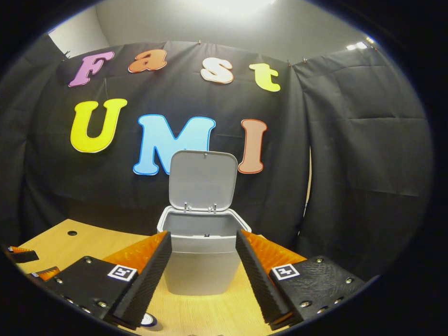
The physical width of the open lid @ [203, 180] comes out to 7.4 inches.
Between the open lid @ [203, 180] and the bin @ [202, 257], the one more in the foreground is the bin.
